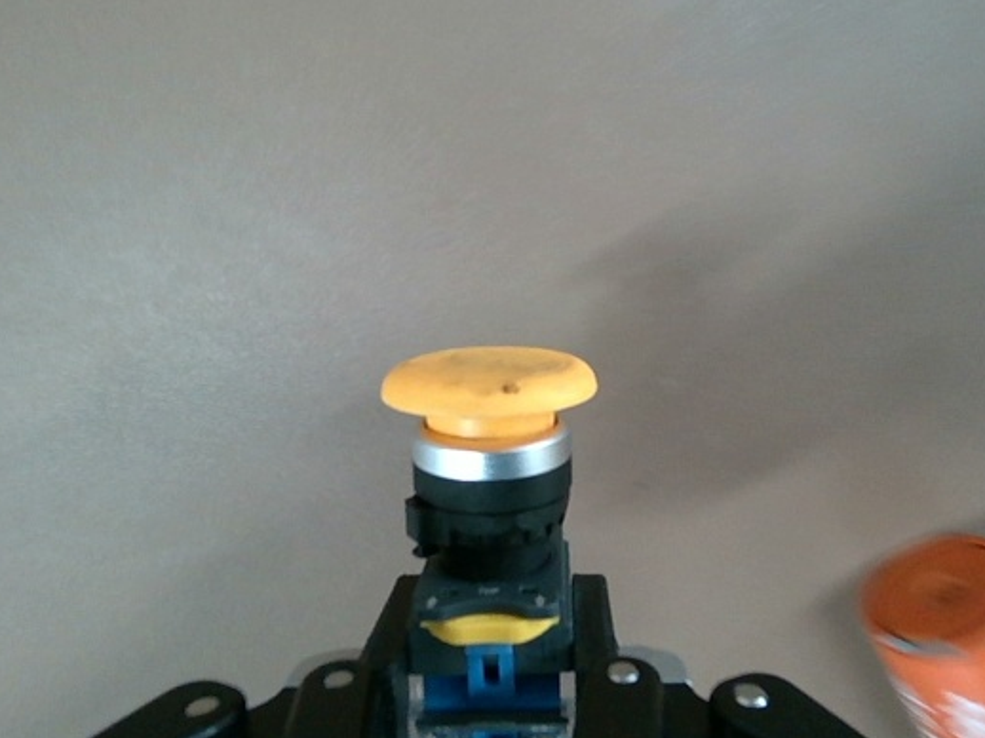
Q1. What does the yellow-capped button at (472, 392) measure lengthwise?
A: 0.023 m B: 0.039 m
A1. B

